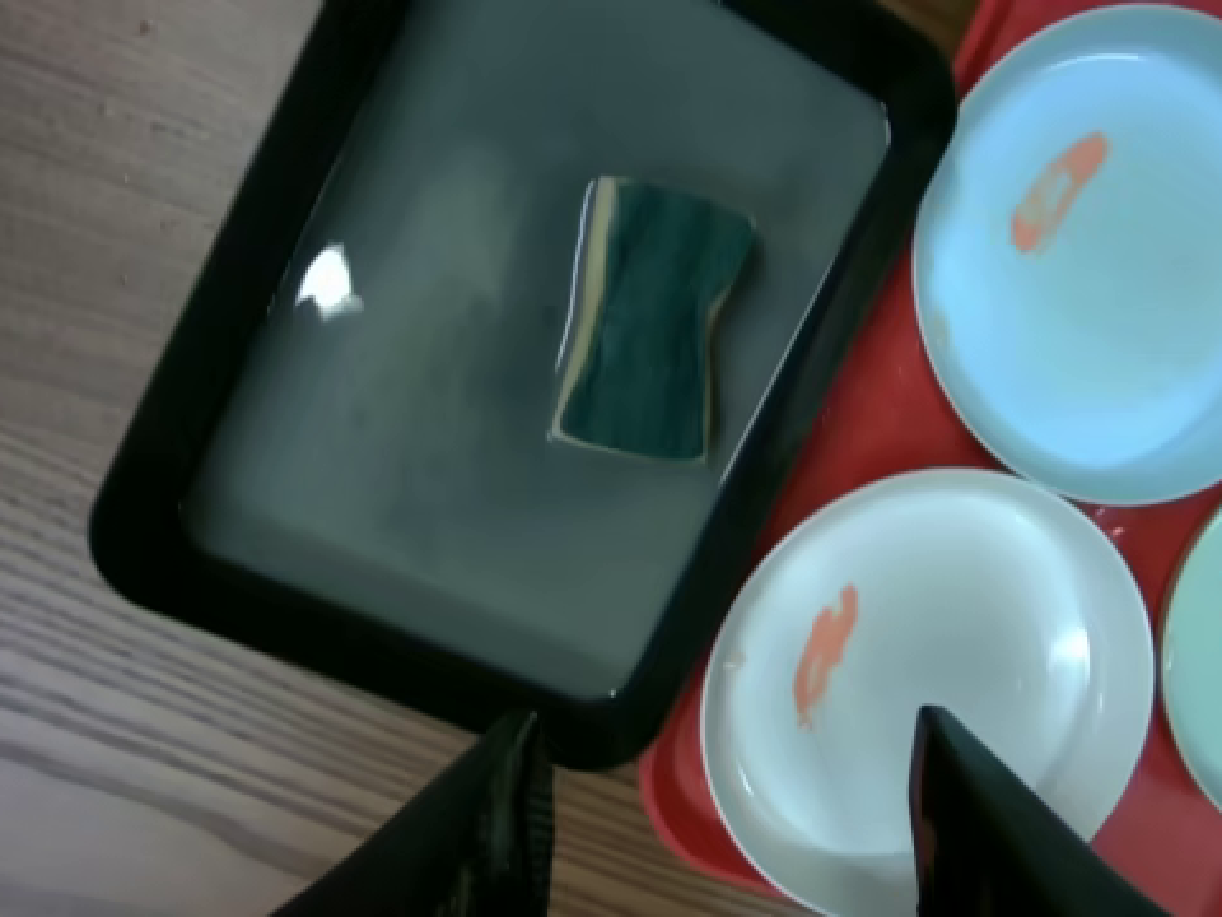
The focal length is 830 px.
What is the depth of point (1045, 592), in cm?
33.3
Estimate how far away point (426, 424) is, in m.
0.290
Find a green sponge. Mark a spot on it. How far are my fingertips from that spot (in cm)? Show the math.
Where the fingertips would meet: pixel (724, 752), depth ≈ 9.5 cm
Green sponge: pixel (665, 240), depth ≈ 26.9 cm
Ahead = object depth − fingertip depth = 26.9 − 9.5 = 17.4 cm
Right of the fingertips ≈ -2.1 cm
Down from the fingertips ≈ -10.5 cm
Distance = √(ahead² + right² + down²) = √(17.4² + (-2.1)² + (-10.5)²) = 20.4 cm
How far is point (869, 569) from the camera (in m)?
0.319
